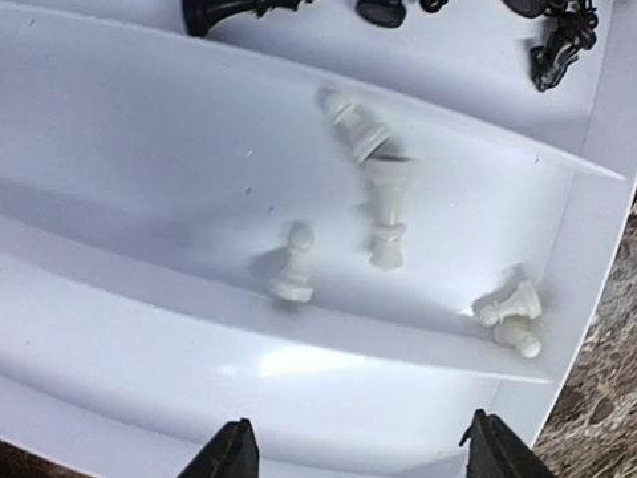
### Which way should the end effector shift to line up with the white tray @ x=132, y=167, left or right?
left

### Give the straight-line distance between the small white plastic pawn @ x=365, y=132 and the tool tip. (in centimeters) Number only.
9.6

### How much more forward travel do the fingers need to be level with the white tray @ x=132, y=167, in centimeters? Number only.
8.0

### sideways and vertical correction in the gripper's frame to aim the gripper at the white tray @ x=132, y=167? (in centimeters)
left by 8.3 and up by 3.6

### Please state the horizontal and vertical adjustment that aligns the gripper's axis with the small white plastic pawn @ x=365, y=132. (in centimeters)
right by 0.1 and up by 4.6

